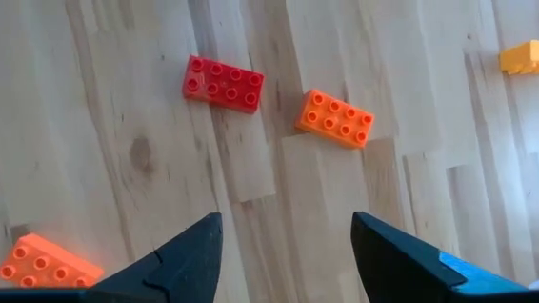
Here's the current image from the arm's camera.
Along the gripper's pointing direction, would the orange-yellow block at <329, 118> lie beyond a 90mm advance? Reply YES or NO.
YES

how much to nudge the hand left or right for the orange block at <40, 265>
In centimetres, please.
It comes to 17.6cm left.

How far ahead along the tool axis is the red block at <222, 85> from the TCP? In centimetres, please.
Looks like 17.0cm.

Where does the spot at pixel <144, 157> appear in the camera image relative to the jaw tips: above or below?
The spot at pixel <144, 157> appears above the jaw tips in the camera image.

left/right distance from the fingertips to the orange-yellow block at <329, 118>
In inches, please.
Close to 1.9in right.

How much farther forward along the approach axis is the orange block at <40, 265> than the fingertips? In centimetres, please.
9.4cm ahead.

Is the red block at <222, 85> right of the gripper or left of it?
Left, judging by the image.

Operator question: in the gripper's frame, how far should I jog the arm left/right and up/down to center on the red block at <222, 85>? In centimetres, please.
Move the gripper 4.2cm left and 3.3cm up.

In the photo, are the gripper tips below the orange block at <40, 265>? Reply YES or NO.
NO.

